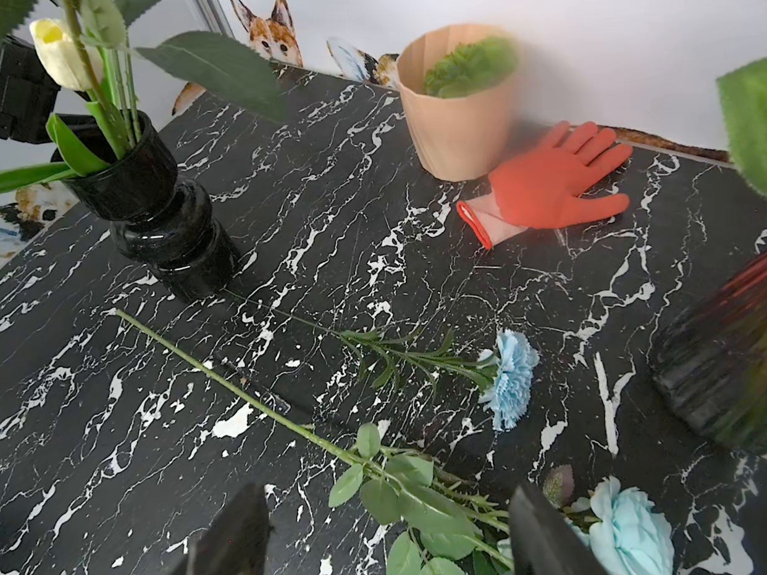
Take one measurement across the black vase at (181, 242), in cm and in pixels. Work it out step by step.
Actual size ≈ 17.0 cm
Opposite edges: (114, 161), (219, 289)
Apparent size = sqrt((219 - 114)^2 + (289 - 161)^2) = 166 px
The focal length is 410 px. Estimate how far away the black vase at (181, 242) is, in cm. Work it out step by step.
Depth = focal length * actual size / apparent size = 410 * 17.0 / 166 = 42.0 cm
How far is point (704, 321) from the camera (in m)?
0.280
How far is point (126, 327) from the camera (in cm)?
48.3
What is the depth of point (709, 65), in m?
0.429
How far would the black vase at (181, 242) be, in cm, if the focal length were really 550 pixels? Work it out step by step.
Depth = focal length * actual size / apparent size = 550 * 17.0 / 166 = 56.3 cm
